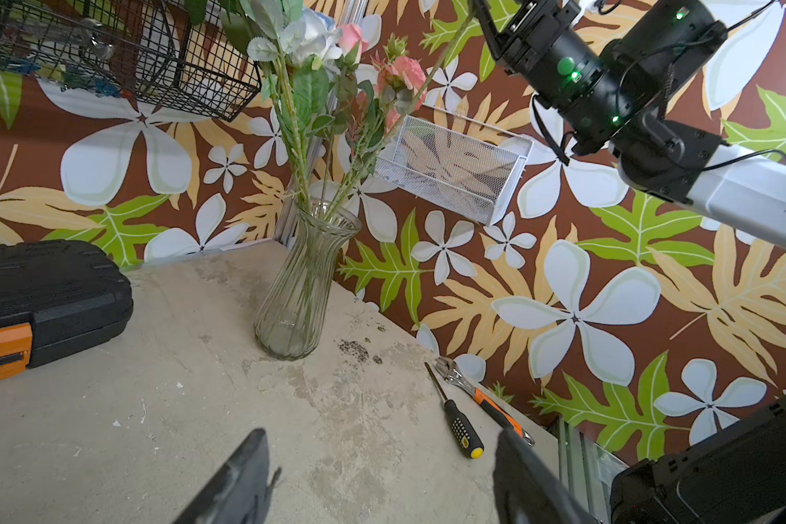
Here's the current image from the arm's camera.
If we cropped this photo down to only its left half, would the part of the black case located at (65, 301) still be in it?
Yes
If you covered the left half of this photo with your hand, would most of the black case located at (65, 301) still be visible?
No
